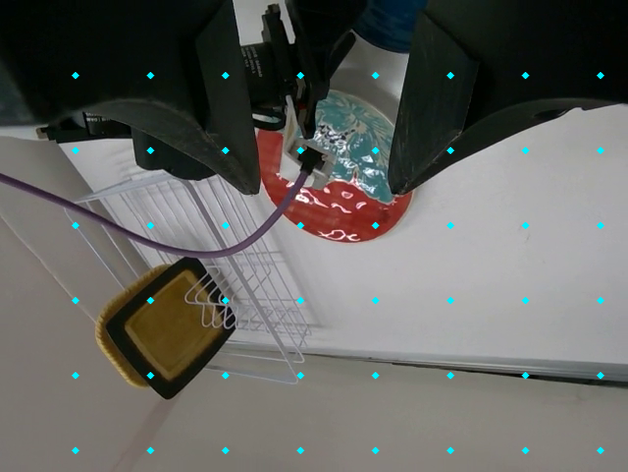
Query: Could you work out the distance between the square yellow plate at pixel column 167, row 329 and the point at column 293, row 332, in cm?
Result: 24.1
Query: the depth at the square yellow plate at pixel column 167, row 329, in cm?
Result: 67.5
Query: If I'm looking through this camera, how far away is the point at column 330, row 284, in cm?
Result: 64.0
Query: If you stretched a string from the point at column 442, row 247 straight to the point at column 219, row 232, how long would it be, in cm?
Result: 38.0
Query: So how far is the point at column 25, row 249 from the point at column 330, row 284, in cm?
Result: 57.0
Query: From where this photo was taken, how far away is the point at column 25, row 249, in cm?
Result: 70.8
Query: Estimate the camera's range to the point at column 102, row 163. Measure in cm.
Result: 71.3
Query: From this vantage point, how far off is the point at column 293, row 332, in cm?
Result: 76.9
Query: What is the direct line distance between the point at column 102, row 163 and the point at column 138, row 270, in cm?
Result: 27.6
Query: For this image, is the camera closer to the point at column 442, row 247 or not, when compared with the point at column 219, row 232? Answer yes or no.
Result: yes
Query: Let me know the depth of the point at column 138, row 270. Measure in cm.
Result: 88.2
